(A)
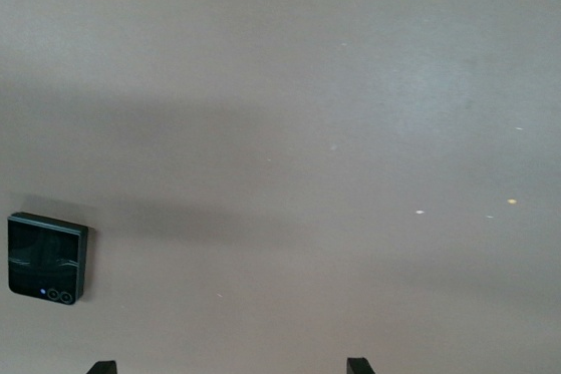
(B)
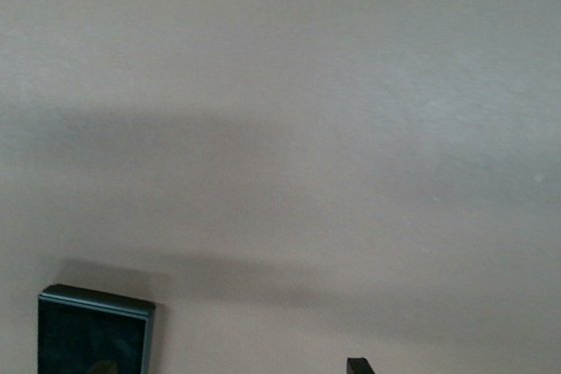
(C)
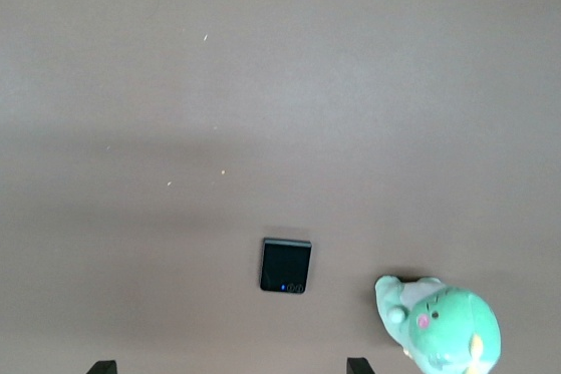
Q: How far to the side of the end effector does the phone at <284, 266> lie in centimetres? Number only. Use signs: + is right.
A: 5
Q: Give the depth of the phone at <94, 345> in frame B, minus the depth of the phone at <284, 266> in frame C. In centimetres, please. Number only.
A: -34
